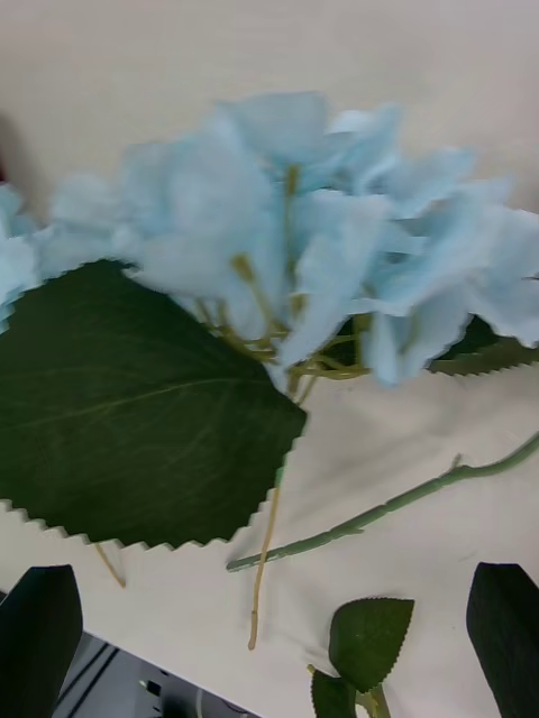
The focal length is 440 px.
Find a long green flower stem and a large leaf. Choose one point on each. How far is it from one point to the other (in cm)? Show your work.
Long green flower stem: at (457, 472), depth ≈ 20.7 cm
Large leaf: at (364, 644), depth ≈ 25.7 cm
Difference across the image ≈ 11.9 cm
Depth difference = 25.7 - 20.7 = 5.0 cm
Total distance = sqrt(difference across the image^2 + depth difference^2) = sqrt(11.9^2 + 5.0^2) = 12.9 cm
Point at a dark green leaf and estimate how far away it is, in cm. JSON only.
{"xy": [328, 697], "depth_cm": 25.9}
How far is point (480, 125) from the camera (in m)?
0.159
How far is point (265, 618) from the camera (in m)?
0.296
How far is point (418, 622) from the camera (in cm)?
25.5
